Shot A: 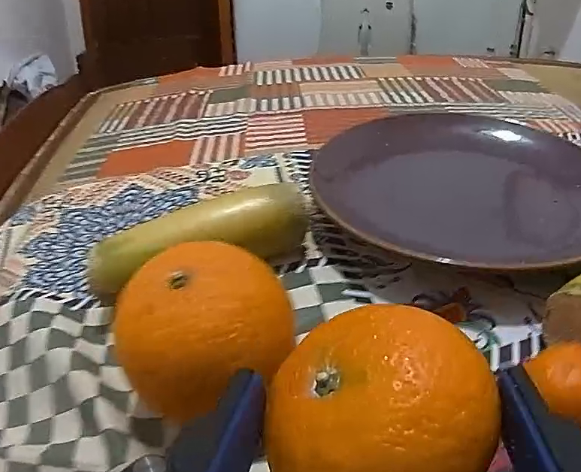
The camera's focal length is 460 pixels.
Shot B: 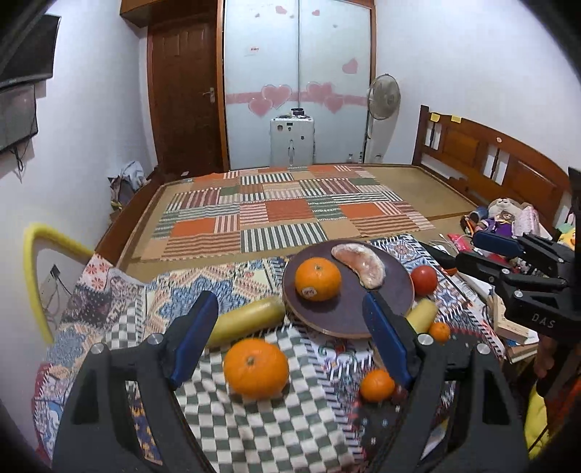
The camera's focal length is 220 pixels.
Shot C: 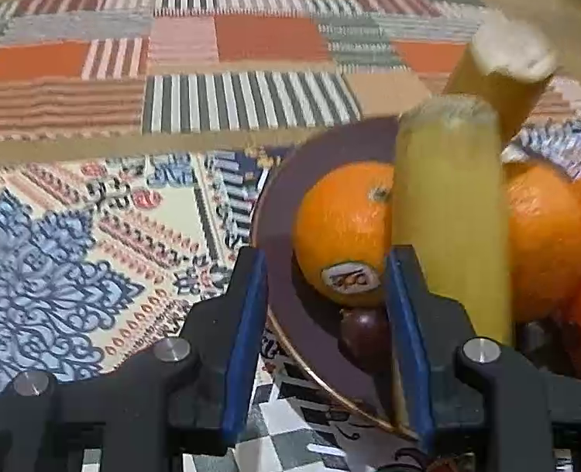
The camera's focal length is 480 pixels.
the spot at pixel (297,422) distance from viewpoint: 17 centimeters
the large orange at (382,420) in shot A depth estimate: 9 centimeters
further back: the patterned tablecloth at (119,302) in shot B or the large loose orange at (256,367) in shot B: the patterned tablecloth
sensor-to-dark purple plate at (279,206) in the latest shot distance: 21 centimeters
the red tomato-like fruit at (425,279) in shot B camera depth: 29 centimeters
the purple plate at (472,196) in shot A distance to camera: 26 centimeters
